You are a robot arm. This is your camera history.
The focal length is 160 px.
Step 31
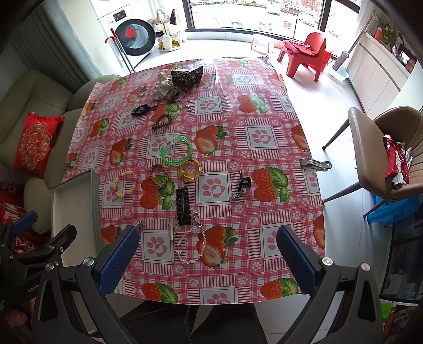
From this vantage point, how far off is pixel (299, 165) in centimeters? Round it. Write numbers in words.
thirty-five centimetres
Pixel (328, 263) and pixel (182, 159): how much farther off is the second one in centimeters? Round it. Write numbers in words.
thirty-one centimetres
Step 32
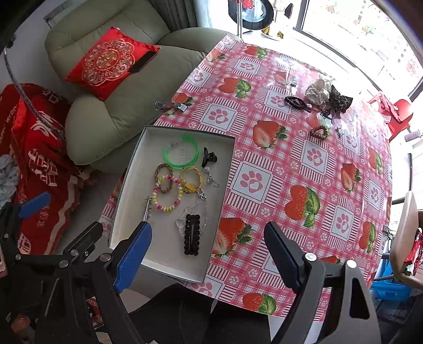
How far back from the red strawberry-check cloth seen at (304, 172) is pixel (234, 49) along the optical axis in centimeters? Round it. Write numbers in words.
fourteen centimetres
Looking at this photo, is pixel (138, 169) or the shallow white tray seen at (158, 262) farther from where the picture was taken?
pixel (138, 169)
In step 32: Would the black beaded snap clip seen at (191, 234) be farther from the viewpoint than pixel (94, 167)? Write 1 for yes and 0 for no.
0
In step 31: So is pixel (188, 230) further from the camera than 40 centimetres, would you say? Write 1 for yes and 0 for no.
0
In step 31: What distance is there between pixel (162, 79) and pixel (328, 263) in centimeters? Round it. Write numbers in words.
fifty-eight centimetres
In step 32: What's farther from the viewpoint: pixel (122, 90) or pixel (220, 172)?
pixel (122, 90)
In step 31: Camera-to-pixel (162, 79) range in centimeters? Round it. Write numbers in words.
forty-five centimetres
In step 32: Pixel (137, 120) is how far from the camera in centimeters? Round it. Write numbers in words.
fifty-eight centimetres
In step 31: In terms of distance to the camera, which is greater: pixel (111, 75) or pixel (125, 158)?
pixel (111, 75)
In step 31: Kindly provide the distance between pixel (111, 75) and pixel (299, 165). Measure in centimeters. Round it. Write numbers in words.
one hundred four centimetres
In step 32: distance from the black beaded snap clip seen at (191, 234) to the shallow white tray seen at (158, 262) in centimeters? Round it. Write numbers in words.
ten centimetres
